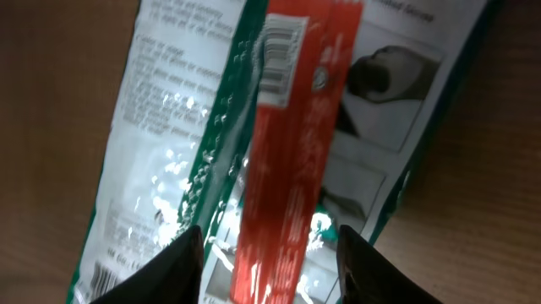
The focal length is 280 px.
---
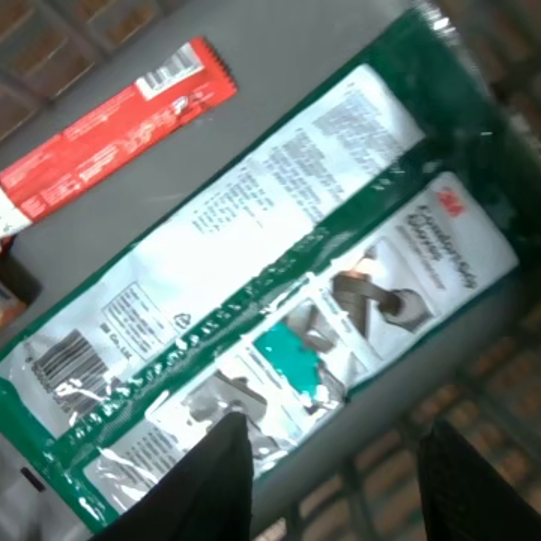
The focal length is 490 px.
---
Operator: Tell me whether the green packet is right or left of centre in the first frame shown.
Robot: Left.
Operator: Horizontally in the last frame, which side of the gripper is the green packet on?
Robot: Right.
